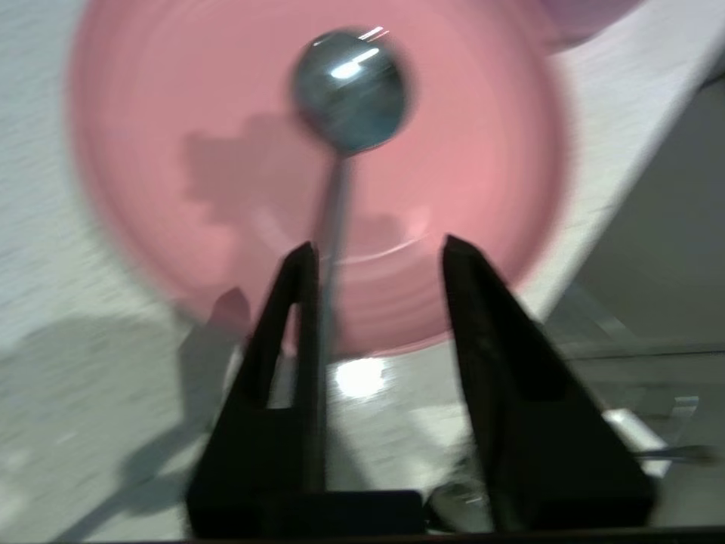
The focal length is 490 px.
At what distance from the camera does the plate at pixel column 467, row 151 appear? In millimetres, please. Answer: roughly 216 mm
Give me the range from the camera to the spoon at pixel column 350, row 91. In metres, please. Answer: roughly 0.206 m
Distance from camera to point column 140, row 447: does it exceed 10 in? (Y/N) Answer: N
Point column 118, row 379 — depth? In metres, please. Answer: roughly 0.176 m
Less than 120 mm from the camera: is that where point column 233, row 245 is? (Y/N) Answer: N
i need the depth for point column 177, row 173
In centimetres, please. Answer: roughly 19.1 cm
